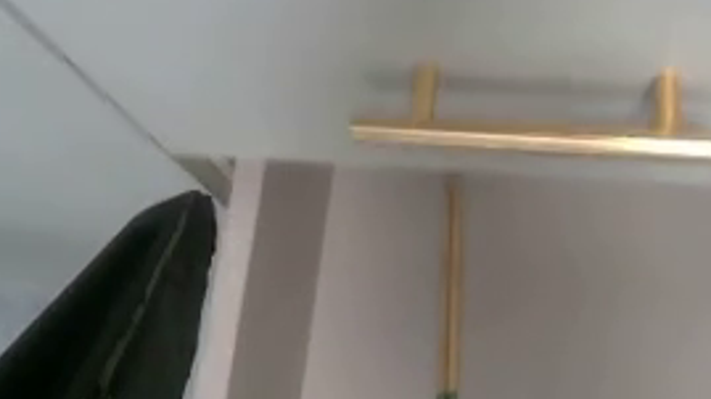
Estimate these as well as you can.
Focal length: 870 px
Input: For this image, determine the depth of the spot at pixel (183,154). [millimetres]
Output: 490
Input: Depth reading at the spot at pixel (638,389) (millimetres)?
Output: 531
Input: Give me the depth of the spot at pixel (170,19). [millimetres]
Output: 360
Input: What's the 3D distance the spot at pixel (170,19) to the spot at pixel (466,336) (millimetres)?
Output: 305
Input: What is the depth value of the spot at pixel (83,220) (millimetres)?
Output: 627
Input: What's the z-distance of the spot at pixel (466,336) from the camera (millimetres)?
Output: 573
